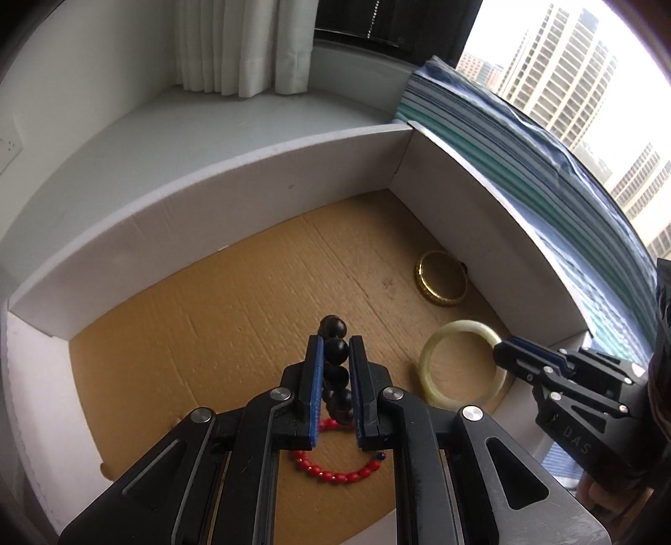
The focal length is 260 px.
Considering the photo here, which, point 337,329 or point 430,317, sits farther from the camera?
point 430,317

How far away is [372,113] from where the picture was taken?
456 mm

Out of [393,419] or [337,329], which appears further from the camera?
[337,329]

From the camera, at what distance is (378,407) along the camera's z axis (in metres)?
0.071

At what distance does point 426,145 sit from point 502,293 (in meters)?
0.185

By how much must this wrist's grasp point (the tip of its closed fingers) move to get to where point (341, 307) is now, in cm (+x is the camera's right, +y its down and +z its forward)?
(0.8, -0.8, 10.7)

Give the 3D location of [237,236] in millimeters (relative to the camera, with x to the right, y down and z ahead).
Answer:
(-96, -42, 246)

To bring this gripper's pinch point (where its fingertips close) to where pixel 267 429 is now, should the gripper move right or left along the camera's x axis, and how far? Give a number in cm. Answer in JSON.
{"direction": "left", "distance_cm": 1.7}

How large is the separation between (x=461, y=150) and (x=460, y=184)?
255 mm

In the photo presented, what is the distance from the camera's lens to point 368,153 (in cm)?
25.1

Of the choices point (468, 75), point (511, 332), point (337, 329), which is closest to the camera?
point (337, 329)

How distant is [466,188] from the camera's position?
0.232 meters

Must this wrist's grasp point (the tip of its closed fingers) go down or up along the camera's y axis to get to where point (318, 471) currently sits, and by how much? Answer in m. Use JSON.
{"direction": "down", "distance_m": 0.115}

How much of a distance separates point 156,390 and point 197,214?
15.7 cm

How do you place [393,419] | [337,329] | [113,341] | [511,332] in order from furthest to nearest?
[511,332] → [113,341] → [337,329] → [393,419]

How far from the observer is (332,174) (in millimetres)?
252

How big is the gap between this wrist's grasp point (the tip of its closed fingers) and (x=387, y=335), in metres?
0.114

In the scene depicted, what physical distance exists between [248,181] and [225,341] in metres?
0.137

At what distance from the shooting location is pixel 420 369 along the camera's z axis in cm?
20.9

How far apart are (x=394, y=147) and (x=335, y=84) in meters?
0.341

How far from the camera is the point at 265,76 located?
414 mm

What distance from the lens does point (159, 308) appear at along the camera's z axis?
206 mm

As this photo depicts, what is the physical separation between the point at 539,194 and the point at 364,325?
0.468 metres

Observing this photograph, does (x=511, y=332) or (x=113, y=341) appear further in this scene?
(x=511, y=332)

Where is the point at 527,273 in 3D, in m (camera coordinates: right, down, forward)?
(0.196, -0.005, 0.208)

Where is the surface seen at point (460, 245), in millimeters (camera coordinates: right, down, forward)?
(147, -38, 273)

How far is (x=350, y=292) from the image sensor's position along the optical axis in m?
0.247
